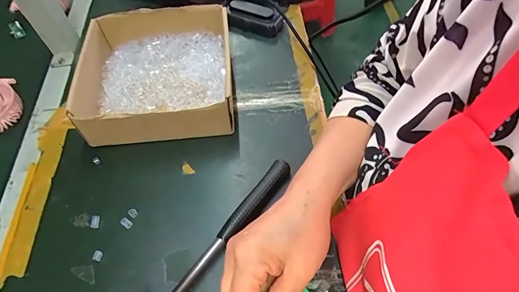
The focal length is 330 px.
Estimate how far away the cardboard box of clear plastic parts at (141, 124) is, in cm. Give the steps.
Endpoints: (67, 95), (234, 94)
Physical size: about 24.7 cm
Size in the image = sqrt((234 - 67)^2 + (95 - 94)^2) = 167 px
Distance = focal length * physical size / size in the image = 330 * 24.7 / 167 = 48.8 cm
